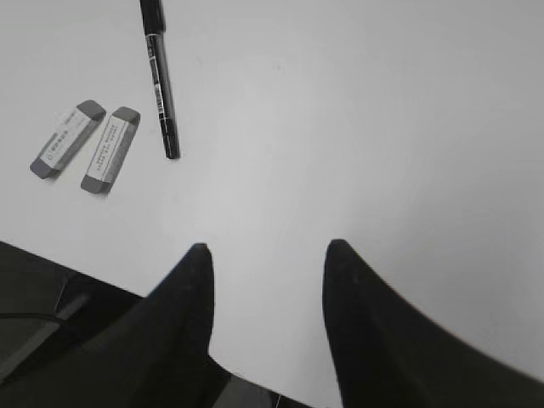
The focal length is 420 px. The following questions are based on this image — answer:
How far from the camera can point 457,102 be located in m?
0.279

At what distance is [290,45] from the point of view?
297 millimetres

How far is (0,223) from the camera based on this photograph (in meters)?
0.302

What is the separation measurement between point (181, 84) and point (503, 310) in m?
0.259

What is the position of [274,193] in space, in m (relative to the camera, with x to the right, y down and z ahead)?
(0.001, 0.003, 0.282)

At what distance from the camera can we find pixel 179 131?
295 mm

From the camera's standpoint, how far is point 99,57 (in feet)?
1.017

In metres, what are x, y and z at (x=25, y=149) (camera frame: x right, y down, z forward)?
(-0.180, -0.029, 0.306)

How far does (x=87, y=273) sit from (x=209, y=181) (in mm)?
105

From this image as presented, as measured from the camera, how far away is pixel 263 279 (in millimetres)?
276

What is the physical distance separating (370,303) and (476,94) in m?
0.241

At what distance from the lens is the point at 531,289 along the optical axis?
25.8 centimetres

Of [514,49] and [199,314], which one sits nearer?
[199,314]

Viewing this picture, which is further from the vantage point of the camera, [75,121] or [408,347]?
[75,121]

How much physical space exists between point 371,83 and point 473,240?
0.122 m

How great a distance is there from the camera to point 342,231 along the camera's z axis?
0.899 ft

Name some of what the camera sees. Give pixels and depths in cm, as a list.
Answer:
- pen [159,76]: 29.4 cm

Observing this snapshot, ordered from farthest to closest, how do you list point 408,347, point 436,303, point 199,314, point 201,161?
point 201,161
point 436,303
point 199,314
point 408,347
